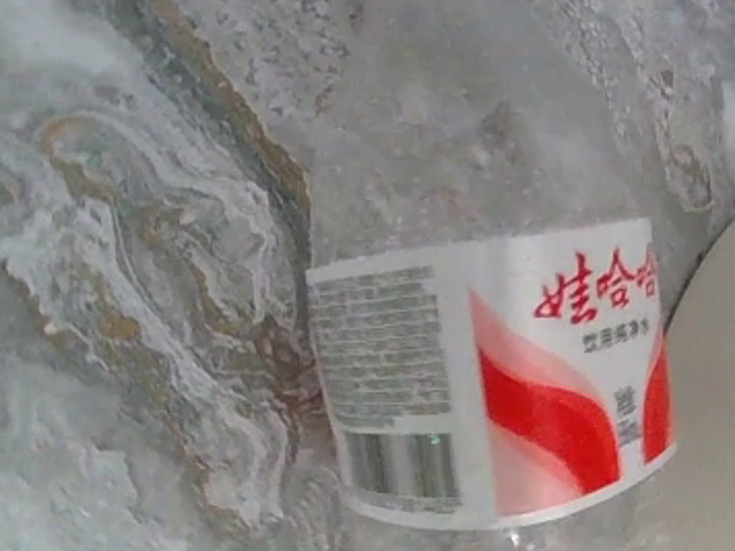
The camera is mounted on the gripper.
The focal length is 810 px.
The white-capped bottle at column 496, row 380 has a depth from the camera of 126 millimetres.
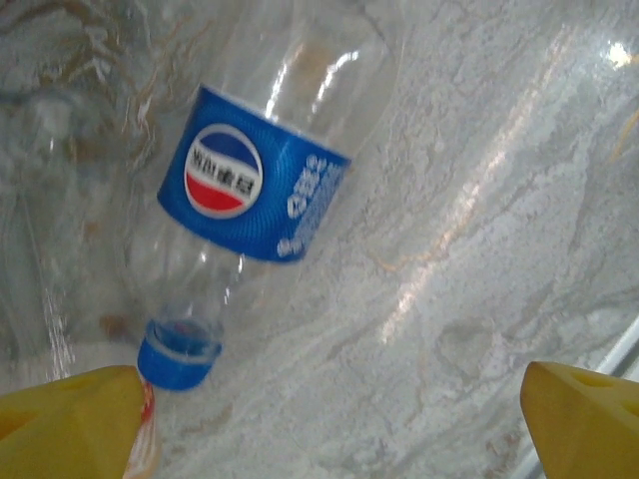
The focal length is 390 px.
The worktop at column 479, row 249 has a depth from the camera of 187 millimetres.
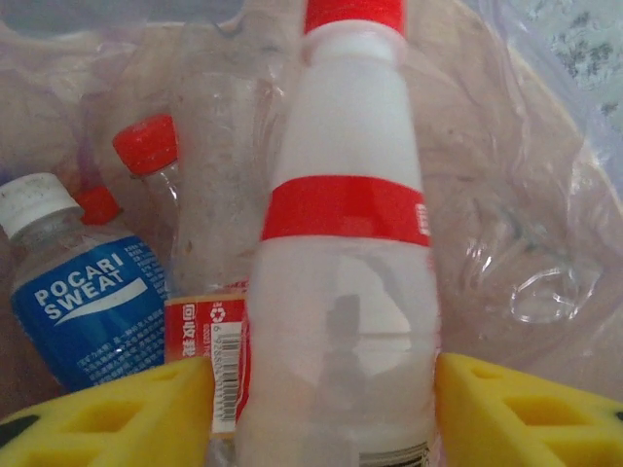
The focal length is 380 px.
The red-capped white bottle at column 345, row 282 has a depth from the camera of 80 millimetres.
